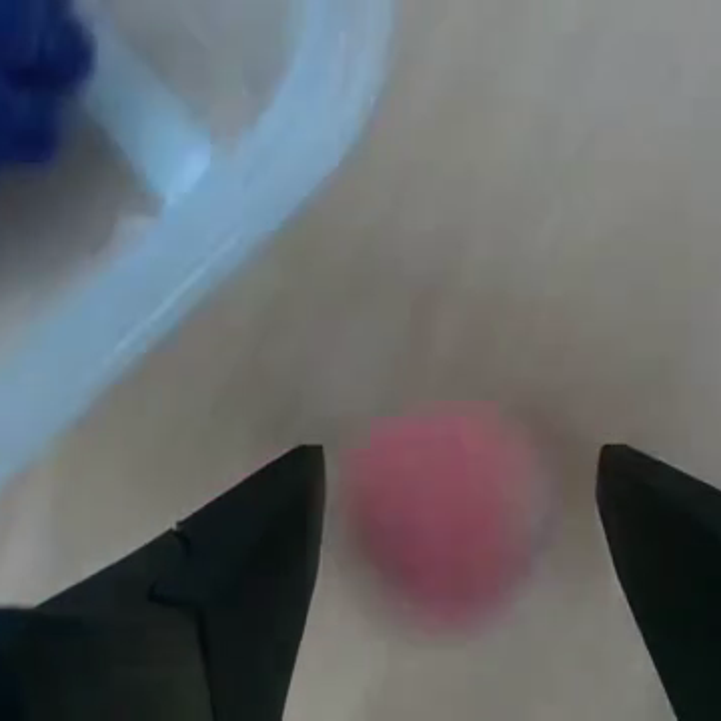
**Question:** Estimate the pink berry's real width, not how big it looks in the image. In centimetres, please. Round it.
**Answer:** The pink berry is roughly 4cm across.

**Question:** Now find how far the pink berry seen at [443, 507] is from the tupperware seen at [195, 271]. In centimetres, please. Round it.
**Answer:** From the tupperware to the pink berry it is 6cm.

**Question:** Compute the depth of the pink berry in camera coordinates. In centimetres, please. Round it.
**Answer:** The pink berry sits 12cm from the camera.

